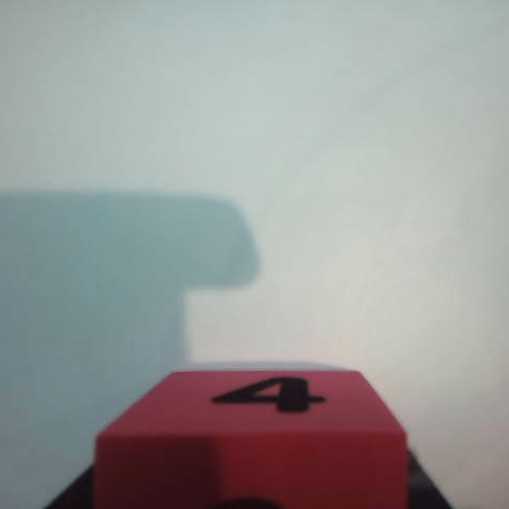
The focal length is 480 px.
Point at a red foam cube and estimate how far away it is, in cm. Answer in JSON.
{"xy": [213, 439], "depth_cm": 8.0}
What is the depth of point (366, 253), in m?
0.133
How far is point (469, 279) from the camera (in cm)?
13.5
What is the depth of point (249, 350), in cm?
13.0
